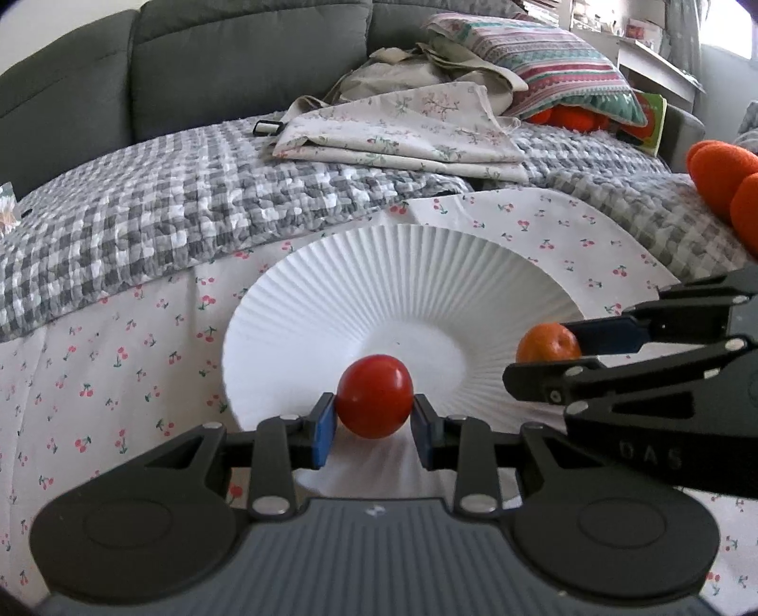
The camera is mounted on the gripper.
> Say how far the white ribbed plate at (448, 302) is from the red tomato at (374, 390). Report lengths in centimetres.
13 centimetres
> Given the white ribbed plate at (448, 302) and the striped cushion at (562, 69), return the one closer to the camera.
The white ribbed plate
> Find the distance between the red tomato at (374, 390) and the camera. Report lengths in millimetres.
137 millimetres
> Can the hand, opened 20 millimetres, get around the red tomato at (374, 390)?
No
